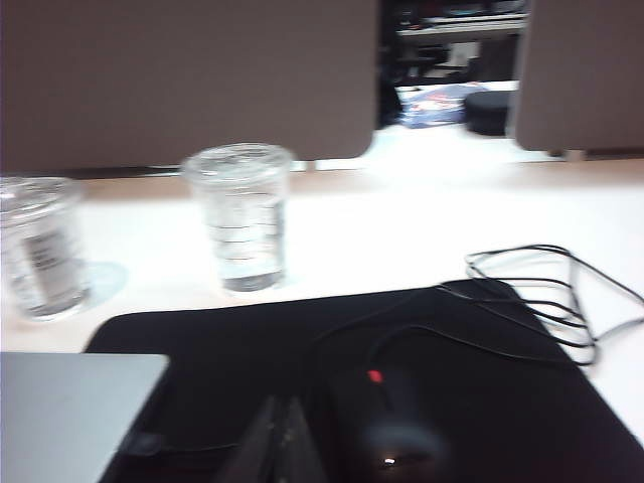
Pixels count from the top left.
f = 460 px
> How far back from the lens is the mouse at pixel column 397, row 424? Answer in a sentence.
Seen from the camera, the mouse at pixel column 397, row 424 lies at a depth of 9.9 inches.
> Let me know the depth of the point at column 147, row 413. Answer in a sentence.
Measured from the camera, the point at column 147, row 413 is 11.1 inches away.
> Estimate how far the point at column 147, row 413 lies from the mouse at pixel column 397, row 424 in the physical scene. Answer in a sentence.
The vector from the mouse at pixel column 397, row 424 to the point at column 147, row 413 has a length of 6.0 inches.
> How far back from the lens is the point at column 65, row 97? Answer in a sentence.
The z-distance from the camera to the point at column 65, row 97 is 26.6 inches.
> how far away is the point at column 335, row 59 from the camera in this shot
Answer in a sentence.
The point at column 335, row 59 has a depth from the camera of 25.9 inches.
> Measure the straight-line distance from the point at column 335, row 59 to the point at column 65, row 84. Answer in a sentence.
The Euclidean distance from the point at column 335, row 59 to the point at column 65, row 84 measures 15.4 inches.
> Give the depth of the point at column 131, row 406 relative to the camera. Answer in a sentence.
From the look of it, the point at column 131, row 406 is 11.0 inches from the camera.
